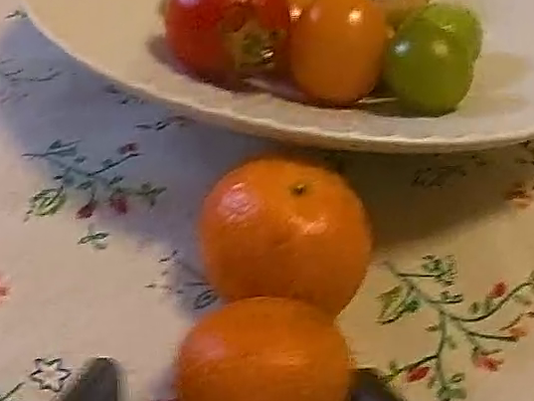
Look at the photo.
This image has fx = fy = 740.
Width of the small round green tomato seen at [430, 70] please. Report lengths in cm. 2.7cm
Is the orange fruit seen at [264, 371] or the big red tomato seen at [225, 12] the nearer one? the orange fruit
Depth estimate for the small round green tomato seen at [430, 70], please. Report lengths in cm. 21.1cm
